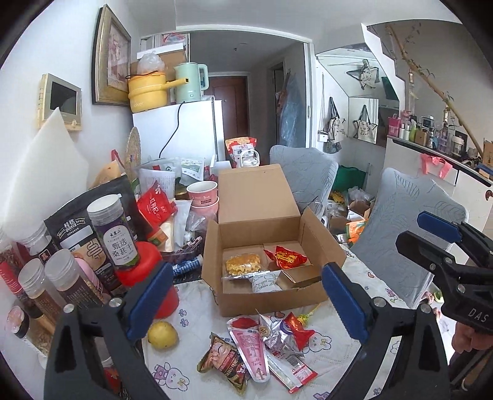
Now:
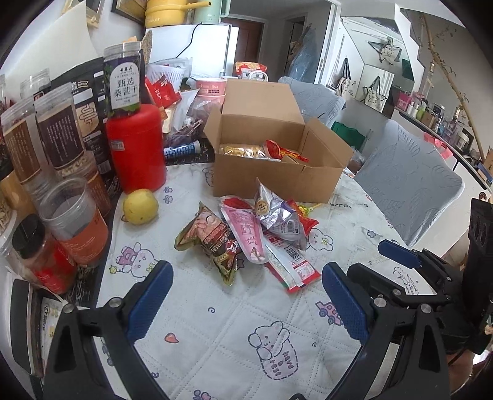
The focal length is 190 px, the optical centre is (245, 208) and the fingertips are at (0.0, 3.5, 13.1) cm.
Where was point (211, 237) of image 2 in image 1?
[224, 366]
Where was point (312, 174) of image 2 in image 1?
[307, 290]
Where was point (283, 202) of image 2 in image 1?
[282, 322]
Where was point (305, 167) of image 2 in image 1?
[299, 288]
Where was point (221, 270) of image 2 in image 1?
[235, 384]
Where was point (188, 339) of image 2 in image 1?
out of view
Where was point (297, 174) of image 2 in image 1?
[293, 294]
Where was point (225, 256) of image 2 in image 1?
[236, 377]
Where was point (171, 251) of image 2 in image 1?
[195, 372]
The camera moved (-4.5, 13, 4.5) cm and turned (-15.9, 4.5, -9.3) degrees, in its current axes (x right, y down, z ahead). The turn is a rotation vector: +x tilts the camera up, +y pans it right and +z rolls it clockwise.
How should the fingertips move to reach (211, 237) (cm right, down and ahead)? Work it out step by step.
Match in image 1: (224, 366)
Lens distortion: too large to triangulate
Depth ≈ 22.2 cm
Right of the camera ≈ -4.1 cm
Down from the camera ≈ 3.5 cm
From the fingertips = (right, down, depth) − fingertips = (-4.1, 3.5, 22.2) − (0.0, 3.5, 13.1) = (-4.1, 0.0, 9.1) cm
Between the fingers? no
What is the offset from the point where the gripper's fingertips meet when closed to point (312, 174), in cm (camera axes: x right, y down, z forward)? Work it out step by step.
Match in image 1: (307, 290)
Lens distortion: too large to triangulate
Depth ≈ 30.2 cm
Right of the camera ≈ 11.3 cm
Down from the camera ≈ -5.8 cm
From the fingertips = (right, down, depth) − fingertips = (11.3, -5.8, 30.2) − (0.0, 3.5, 13.1) = (11.3, -9.3, 17.1) cm
Between the fingers? no
